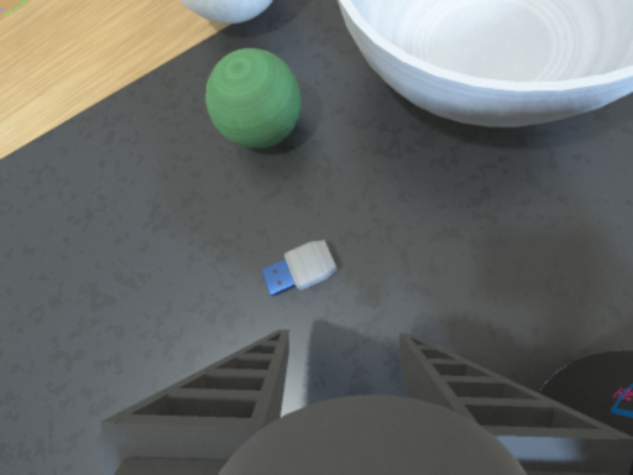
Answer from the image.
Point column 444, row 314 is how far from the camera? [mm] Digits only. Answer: 153
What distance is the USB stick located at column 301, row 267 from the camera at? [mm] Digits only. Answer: 161
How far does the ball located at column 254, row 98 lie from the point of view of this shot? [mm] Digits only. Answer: 155
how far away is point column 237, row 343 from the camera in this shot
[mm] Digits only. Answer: 164
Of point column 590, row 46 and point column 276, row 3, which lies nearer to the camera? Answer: point column 590, row 46
